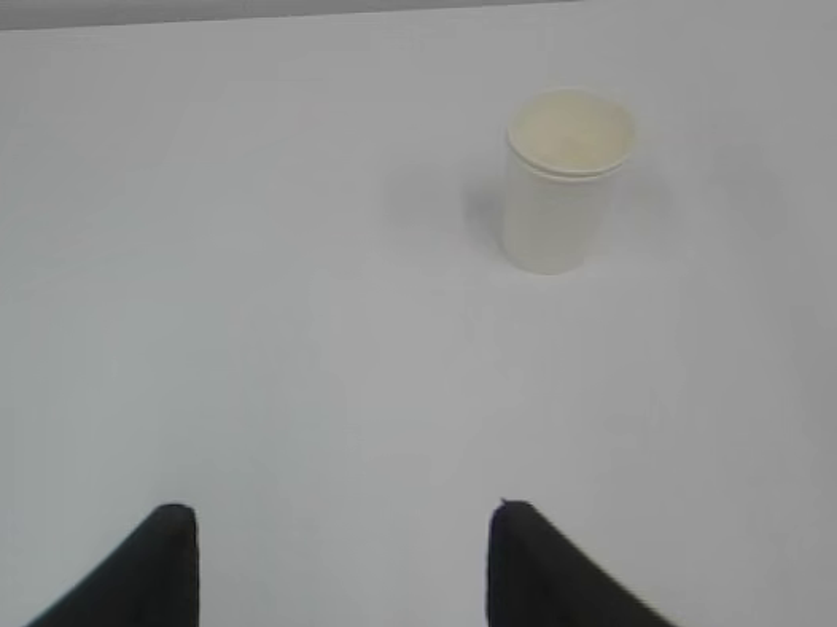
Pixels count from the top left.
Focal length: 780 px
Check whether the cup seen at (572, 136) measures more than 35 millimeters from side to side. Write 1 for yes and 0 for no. 1
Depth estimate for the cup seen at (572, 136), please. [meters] approx. 0.450 meters
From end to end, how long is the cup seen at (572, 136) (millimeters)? approx. 102 millimeters
